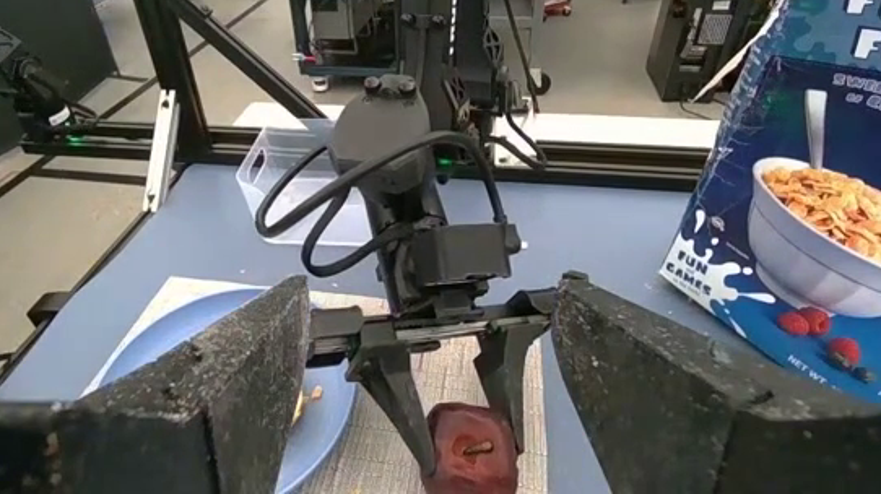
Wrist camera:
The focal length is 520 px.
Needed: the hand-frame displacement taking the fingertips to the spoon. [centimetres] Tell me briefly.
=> To get to the spoon: 27.5 cm to the right, 0.3 cm up and 24.2 cm forward.
